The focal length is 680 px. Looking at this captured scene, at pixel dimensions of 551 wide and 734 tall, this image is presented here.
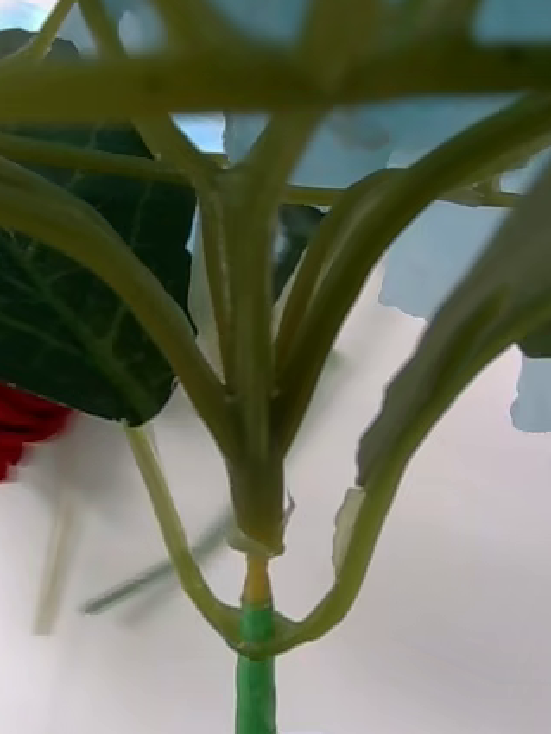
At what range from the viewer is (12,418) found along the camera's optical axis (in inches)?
10.71

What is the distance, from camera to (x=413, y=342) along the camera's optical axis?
267 mm

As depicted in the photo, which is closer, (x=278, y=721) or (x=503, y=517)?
(x=503, y=517)

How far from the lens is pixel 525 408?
0.25 m

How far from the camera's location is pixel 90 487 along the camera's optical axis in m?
0.33

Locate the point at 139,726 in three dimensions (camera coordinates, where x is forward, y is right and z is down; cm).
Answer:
(32.2, -6.8, 18.0)

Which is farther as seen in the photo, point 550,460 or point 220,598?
point 220,598

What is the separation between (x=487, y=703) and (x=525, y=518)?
0.247ft

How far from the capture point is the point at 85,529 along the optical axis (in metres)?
0.33

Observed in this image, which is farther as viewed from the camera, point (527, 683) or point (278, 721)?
point (278, 721)

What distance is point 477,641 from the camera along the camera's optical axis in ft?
0.85

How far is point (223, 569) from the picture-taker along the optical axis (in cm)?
30.2

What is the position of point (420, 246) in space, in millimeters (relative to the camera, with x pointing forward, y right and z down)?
(265, 55, -45)

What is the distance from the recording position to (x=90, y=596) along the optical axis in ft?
1.09

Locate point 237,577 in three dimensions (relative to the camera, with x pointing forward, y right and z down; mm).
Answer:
(298, -17, 95)

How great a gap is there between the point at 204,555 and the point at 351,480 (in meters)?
0.08

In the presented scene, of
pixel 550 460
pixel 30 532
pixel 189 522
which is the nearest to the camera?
pixel 550 460

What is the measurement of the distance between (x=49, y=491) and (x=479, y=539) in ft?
0.69

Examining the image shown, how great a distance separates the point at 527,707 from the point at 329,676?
0.260 ft

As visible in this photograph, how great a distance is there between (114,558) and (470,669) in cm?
17.1

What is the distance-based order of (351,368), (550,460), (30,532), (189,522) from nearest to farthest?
(550,460), (351,368), (189,522), (30,532)

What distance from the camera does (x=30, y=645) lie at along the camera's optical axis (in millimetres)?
349

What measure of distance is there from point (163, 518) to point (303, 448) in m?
0.08
